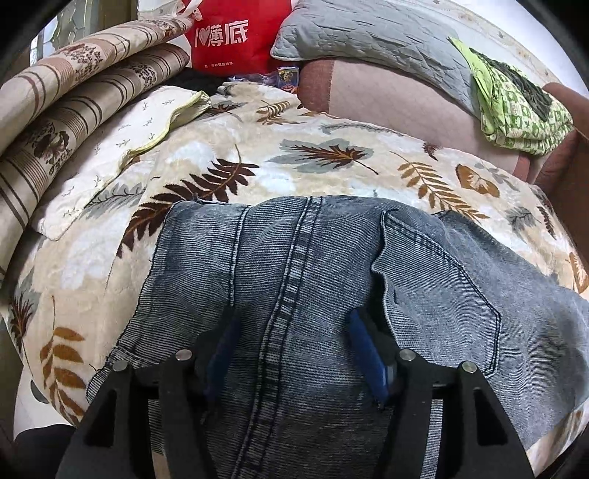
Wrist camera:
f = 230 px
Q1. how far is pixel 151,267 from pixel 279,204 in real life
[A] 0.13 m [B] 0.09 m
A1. B

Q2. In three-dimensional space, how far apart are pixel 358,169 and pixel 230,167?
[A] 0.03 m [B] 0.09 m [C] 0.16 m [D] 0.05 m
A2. C

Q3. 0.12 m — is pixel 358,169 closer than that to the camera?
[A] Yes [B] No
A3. B

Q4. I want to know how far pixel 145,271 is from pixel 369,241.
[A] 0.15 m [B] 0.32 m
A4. A

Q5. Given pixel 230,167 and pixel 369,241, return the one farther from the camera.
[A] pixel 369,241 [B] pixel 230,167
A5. B

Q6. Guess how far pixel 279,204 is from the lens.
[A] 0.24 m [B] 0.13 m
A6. B

